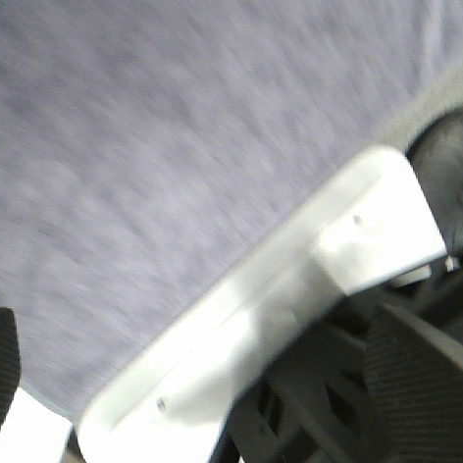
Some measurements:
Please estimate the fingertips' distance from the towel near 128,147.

128 millimeters

